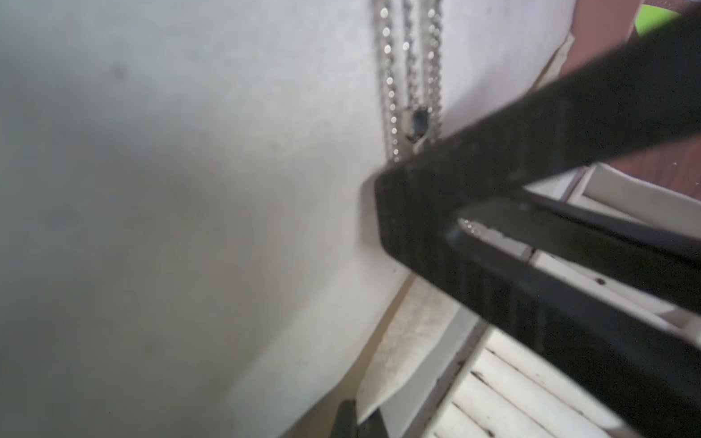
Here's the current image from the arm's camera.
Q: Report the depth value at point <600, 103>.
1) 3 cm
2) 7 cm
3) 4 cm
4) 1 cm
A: 3
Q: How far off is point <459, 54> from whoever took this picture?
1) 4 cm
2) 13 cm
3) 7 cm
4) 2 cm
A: 3
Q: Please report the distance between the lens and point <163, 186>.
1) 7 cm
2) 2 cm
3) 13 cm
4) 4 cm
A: 4
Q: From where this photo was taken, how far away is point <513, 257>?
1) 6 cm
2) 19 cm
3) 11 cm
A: 1
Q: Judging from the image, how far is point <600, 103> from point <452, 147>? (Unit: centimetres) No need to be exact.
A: 2 cm
